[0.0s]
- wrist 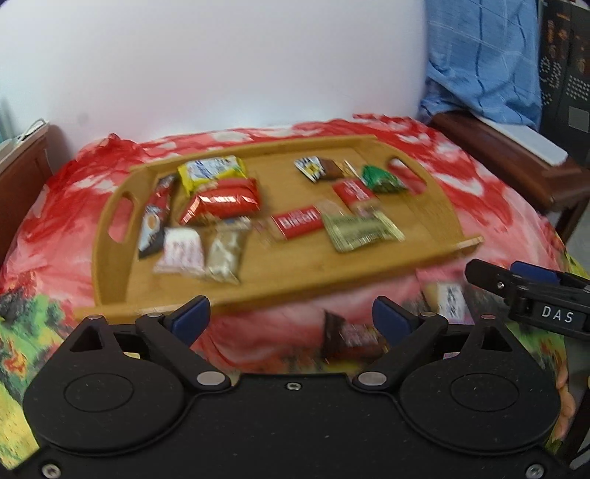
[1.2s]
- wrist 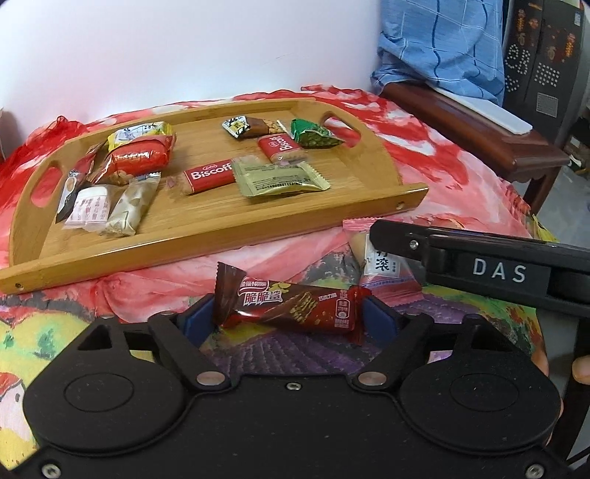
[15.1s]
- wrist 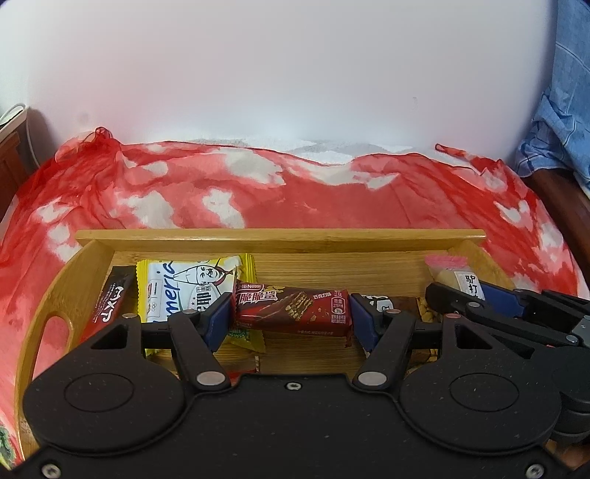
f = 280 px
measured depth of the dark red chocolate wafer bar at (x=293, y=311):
0.133 m
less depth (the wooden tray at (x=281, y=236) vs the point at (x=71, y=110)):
the wooden tray at (x=281, y=236)
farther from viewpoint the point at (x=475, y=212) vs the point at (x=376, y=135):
the point at (x=376, y=135)
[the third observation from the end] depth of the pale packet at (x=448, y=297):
0.194 m
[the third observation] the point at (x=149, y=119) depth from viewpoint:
0.379 m
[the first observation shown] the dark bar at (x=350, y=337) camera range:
0.184 m
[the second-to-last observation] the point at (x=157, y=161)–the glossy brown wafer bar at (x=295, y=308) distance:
0.176 m
